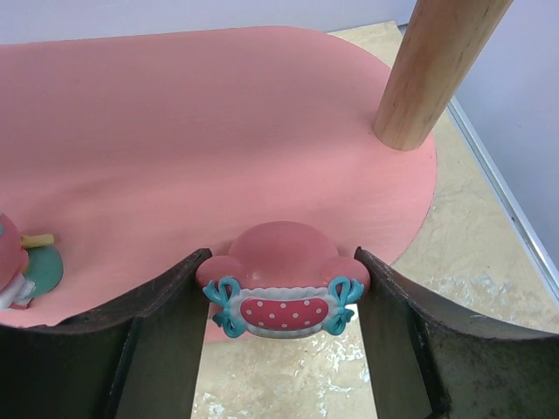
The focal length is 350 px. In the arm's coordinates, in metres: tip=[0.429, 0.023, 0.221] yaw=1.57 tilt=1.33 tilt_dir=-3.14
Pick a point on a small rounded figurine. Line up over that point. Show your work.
Small rounded figurine: at (284, 284)
Going straight down, the gripper lands at: (283, 256)
Offset right in the picture ≈ 0.002 m
Offset up in the picture ≈ -0.021 m
Picture right, in the arm's axes = (cos(yaw), sin(yaw)) = (cos(1.57), sin(1.57)) = (0.001, 1.000)
Picture up, in the arm's axes = (-sin(yaw), cos(yaw)) = (-1.000, 0.001)
Move = offset right × picture right + offset up × picture up = 0.002 × (0.001, 1.000) + (-0.021) × (-1.000, 0.001) = (0.021, 0.002) m
Target = tip + move = (0.429, 0.023) + (0.021, 0.002) = (0.450, 0.025) m
Length of the move = √(0.021² + 0.002²) = 0.021 m
Lined up to begin with (within 0.02 m)? 0.021 ≥ 0.02, so no
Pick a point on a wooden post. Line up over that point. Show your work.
Wooden post: at (449, 30)
Going straight down, the gripper lands at: (283, 256)
Offset right in the picture ≈ 0.061 m
Offset up in the picture ≈ 0.063 m
Picture right, in the arm's axes = (cos(yaw), sin(yaw)) = (cos(1.57), sin(1.57)) = (0.001, 1.000)
Picture up, in the arm's axes = (-sin(yaw), cos(yaw)) = (-1.000, 0.001)
Move = offset right × picture right + offset up × picture up = 0.061 × (0.001, 1.000) + 0.063 × (-1.000, 0.001) = (-0.063, 0.061) m
Target = tip + move = (0.429, 0.023) + (-0.063, 0.061) = (0.366, 0.084) m
Length of the move = √((-0.063)² + 0.061²) = 0.088 m
Lined up to begin with (within 0.02 m)? 0.088 ≥ 0.02, so no
